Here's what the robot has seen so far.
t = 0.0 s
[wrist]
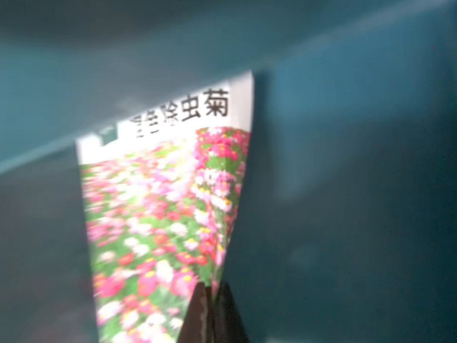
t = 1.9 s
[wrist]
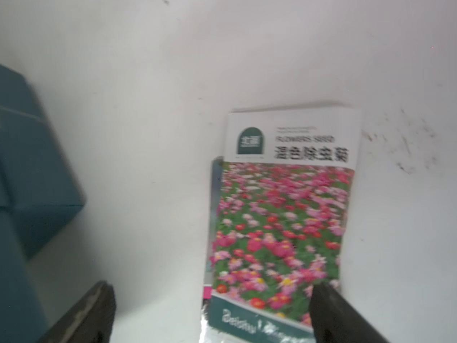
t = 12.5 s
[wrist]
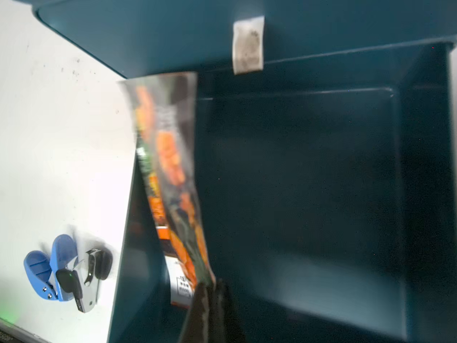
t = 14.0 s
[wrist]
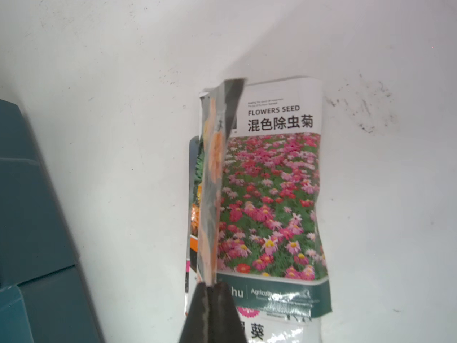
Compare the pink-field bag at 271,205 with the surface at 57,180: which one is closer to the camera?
pink-field bag at 271,205
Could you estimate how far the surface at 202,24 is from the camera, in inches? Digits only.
9
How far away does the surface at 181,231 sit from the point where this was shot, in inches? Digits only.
9
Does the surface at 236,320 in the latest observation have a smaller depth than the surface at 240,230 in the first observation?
yes
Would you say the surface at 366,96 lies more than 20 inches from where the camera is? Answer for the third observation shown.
no
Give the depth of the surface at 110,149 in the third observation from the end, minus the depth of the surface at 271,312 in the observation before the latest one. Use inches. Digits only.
2
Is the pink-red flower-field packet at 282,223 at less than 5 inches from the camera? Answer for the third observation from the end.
no
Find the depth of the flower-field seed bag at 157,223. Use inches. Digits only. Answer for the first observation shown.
4
